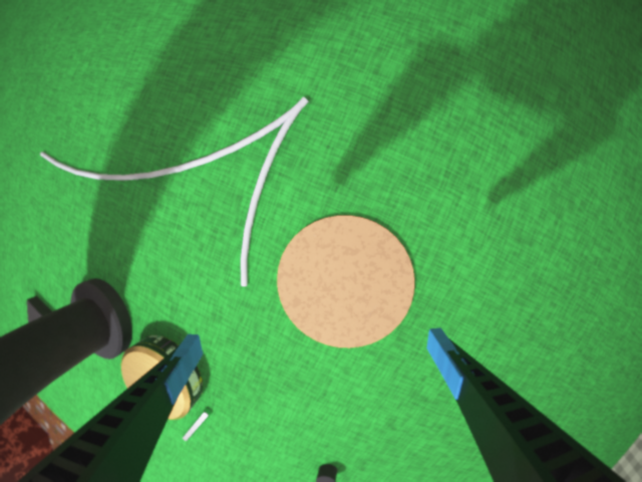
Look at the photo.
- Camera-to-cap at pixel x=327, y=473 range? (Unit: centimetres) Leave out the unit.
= 25.5
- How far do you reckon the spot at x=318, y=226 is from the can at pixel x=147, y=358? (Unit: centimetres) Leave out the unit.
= 19.4
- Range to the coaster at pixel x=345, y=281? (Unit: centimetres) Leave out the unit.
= 23.1
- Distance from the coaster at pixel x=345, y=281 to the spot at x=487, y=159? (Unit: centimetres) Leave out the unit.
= 14.1
